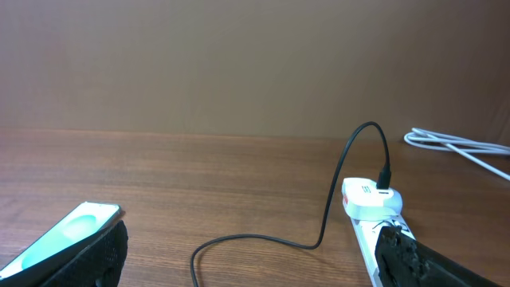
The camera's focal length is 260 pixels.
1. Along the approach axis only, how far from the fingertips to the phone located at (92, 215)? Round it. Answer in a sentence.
Along the tool axis, the phone located at (92, 215) sits beyond the tool tip by 9 in.
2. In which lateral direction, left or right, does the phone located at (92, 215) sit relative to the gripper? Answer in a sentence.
To line up with the phone located at (92, 215), the gripper must shift left.
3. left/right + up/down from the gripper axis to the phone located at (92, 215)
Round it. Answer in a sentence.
The in-plane displacement from the gripper axis to the phone located at (92, 215) amounts to 9 in left and 7 in down.
